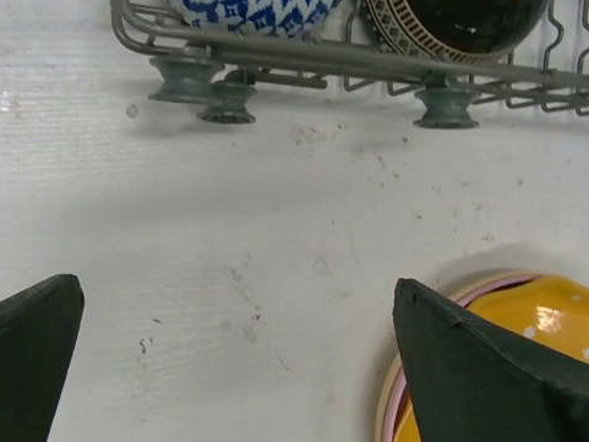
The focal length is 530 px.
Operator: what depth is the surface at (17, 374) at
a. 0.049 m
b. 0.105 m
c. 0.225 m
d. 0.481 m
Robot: b. 0.105 m
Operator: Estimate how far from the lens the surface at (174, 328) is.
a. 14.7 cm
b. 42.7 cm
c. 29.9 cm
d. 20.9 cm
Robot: c. 29.9 cm
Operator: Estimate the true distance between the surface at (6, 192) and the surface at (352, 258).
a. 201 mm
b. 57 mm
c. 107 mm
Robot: a. 201 mm
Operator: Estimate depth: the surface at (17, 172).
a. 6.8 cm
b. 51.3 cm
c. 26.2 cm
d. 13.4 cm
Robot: c. 26.2 cm
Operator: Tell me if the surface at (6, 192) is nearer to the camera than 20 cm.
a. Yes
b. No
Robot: b. No
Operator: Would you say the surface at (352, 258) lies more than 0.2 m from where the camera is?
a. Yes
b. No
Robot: a. Yes
